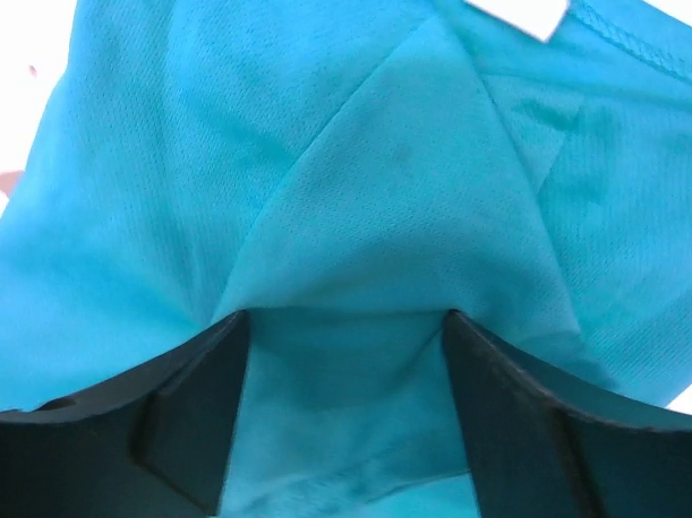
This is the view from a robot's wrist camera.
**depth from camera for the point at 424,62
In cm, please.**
About 12.4 cm from the camera.

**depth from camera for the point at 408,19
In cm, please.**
About 12.4 cm from the camera.

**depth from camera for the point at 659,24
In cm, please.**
About 12.1 cm from the camera.

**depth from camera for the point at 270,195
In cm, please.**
About 13.7 cm from the camera.

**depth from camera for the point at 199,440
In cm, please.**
About 9.7 cm from the camera.

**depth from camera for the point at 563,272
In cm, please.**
About 13.5 cm from the camera.

